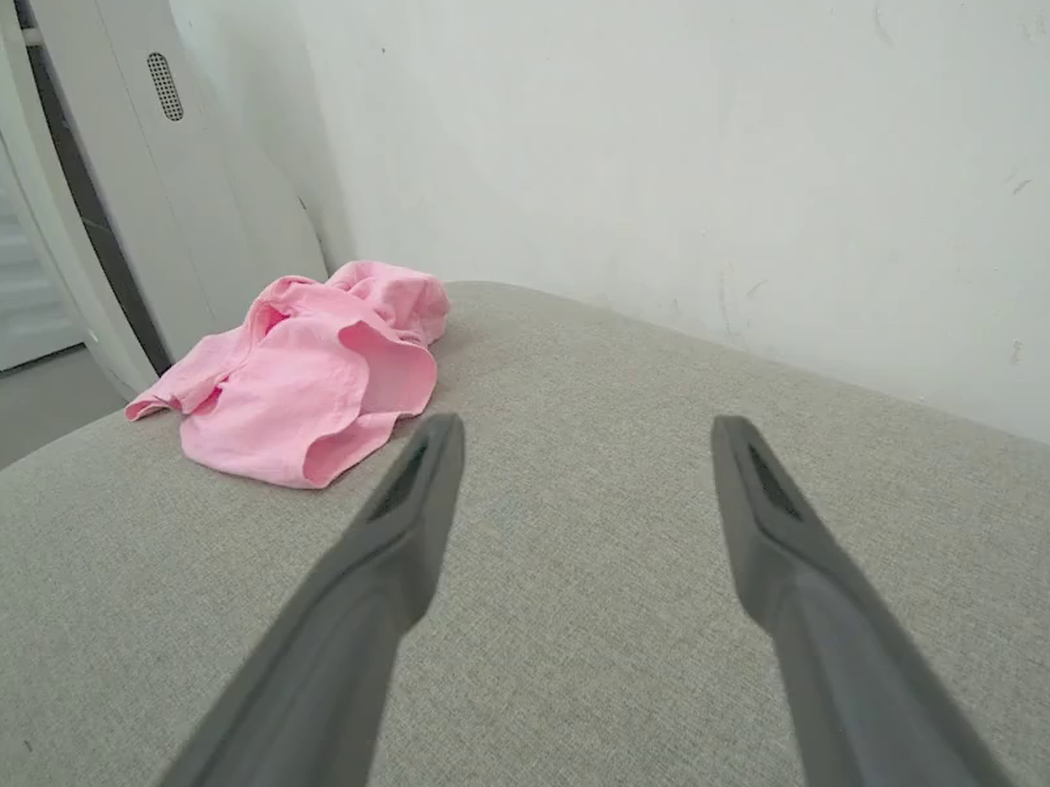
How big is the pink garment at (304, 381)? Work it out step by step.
True span ≈ 19.4 cm
Opposite edges: (201, 463), (435, 278)
Span in pixels = sqrt((435 - 201)^2 + (463 - 278)^2) = 298 px
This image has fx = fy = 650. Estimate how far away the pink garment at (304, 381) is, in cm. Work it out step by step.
Depth = focal length * true span / span in pixels = 650 * 19.4 / 298 = 42.3 cm
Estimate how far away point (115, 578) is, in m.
0.323
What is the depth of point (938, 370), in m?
0.541
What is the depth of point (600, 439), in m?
0.377
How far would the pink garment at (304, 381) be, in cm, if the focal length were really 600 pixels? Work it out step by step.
Depth = focal length * true span / span in pixels = 600 * 19.4 / 298 = 39.1 cm
